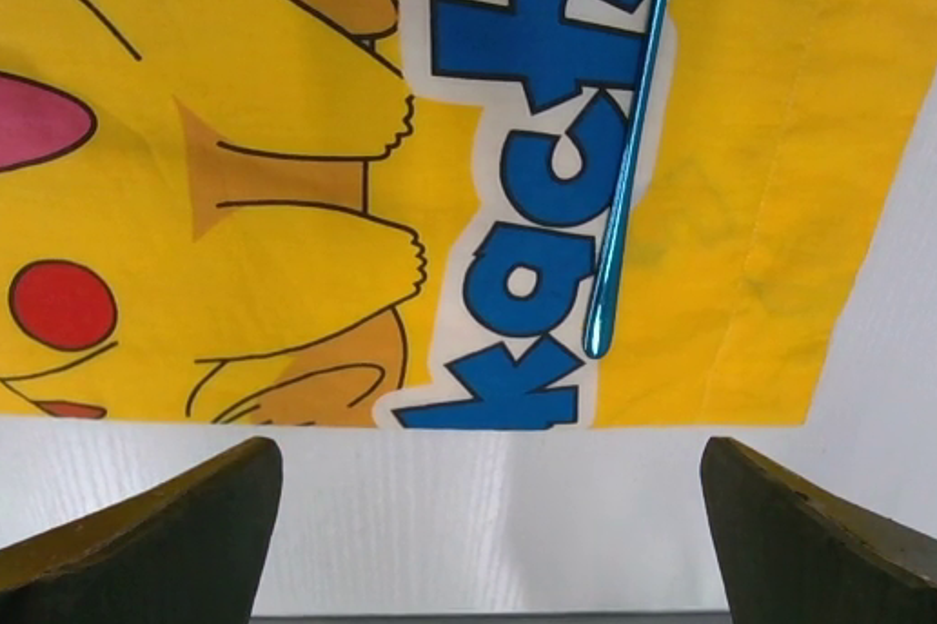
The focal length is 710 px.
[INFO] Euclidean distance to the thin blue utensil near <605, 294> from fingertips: 12.6 centimetres.
